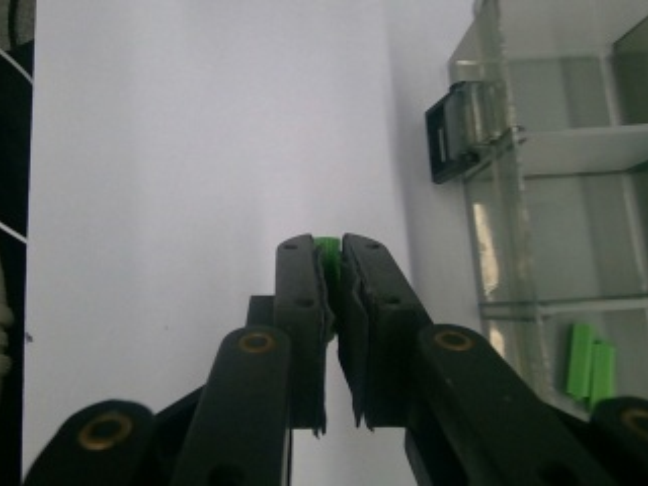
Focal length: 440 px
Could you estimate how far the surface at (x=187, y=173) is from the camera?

159 mm from the camera.

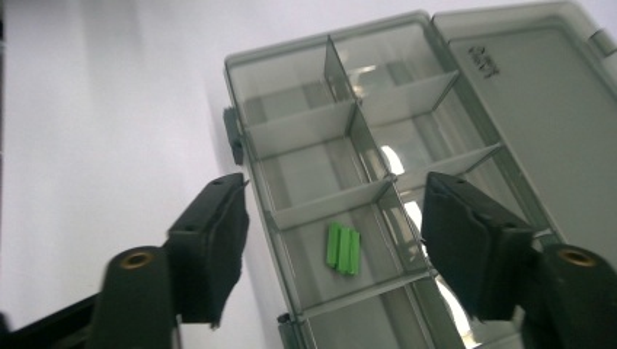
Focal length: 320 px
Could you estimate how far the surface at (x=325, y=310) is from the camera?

164 mm from the camera.

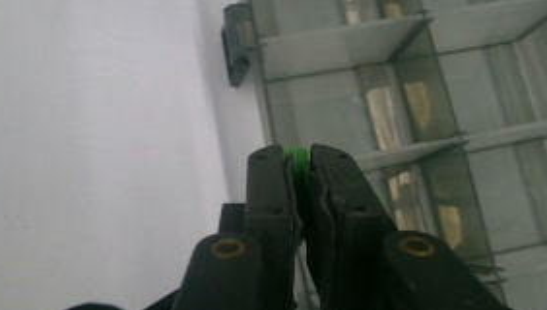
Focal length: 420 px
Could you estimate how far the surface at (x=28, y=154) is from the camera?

181 mm from the camera.

